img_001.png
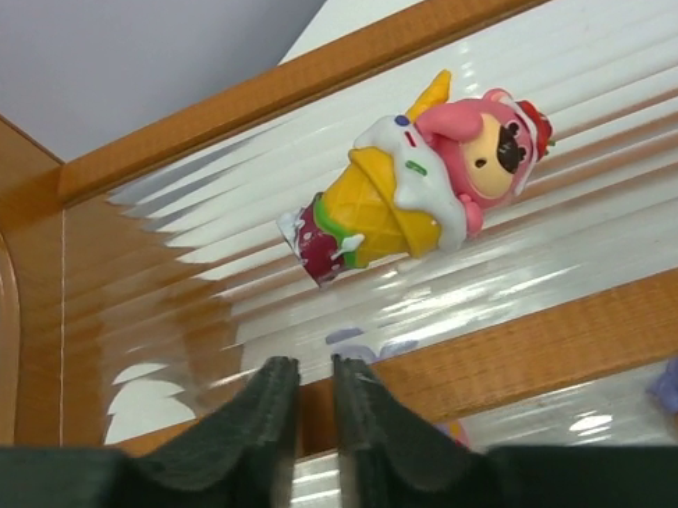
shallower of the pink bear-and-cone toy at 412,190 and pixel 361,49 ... the pink bear-and-cone toy at 412,190
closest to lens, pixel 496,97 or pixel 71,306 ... pixel 496,97
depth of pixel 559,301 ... 0.15 m
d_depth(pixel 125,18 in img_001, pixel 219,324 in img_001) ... 0.19 m
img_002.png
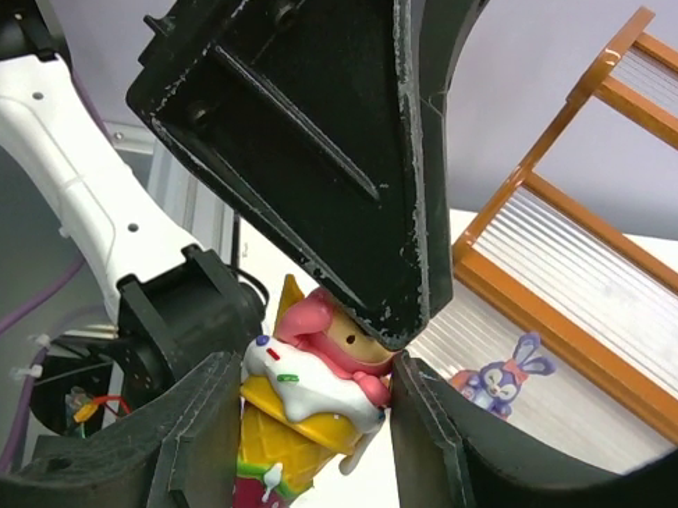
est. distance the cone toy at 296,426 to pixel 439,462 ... 0.05 m
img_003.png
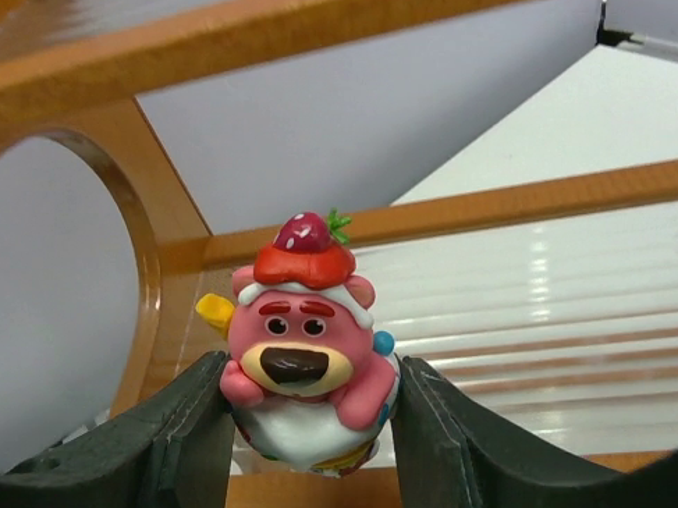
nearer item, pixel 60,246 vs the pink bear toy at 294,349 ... the pink bear toy at 294,349
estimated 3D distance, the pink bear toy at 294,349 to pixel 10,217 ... 0.32 m
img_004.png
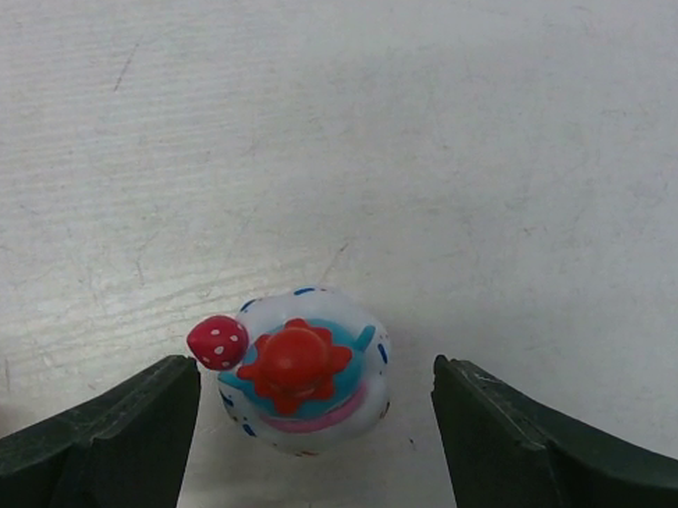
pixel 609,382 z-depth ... 0.19 m
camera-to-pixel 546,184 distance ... 0.20 m
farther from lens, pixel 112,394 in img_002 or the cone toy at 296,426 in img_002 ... pixel 112,394 in img_002
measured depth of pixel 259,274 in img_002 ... 0.53 m
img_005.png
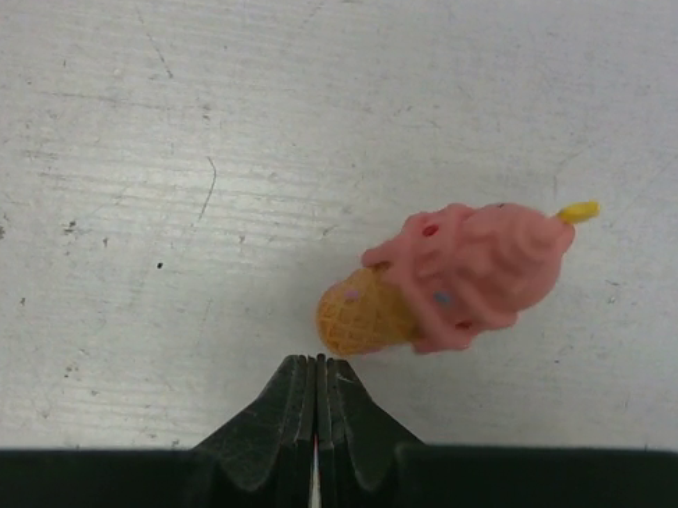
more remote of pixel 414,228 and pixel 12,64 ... pixel 12,64
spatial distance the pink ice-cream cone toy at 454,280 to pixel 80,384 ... 0.13 m
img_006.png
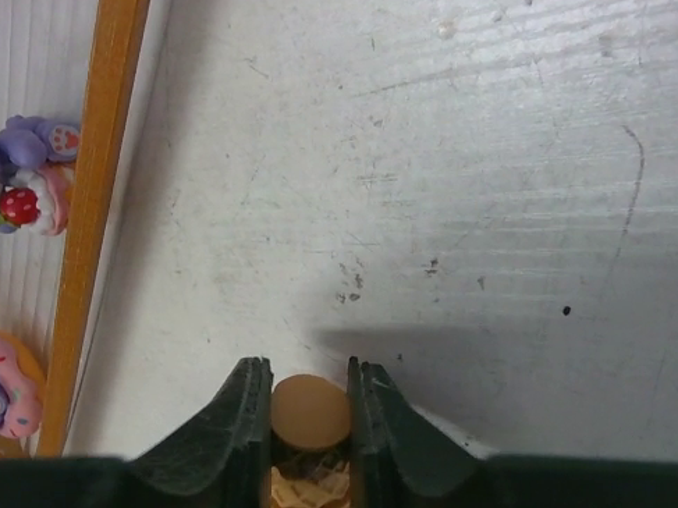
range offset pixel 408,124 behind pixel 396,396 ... 0.02 m
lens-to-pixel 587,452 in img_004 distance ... 0.08 m
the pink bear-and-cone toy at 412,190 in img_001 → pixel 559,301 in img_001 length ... 0.05 m
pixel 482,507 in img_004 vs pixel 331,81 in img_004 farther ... pixel 331,81 in img_004
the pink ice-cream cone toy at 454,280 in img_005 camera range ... 0.13 m
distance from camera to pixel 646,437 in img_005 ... 0.19 m
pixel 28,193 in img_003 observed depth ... 0.34 m
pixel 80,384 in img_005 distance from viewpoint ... 0.17 m
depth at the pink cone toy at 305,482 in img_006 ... 0.13 m
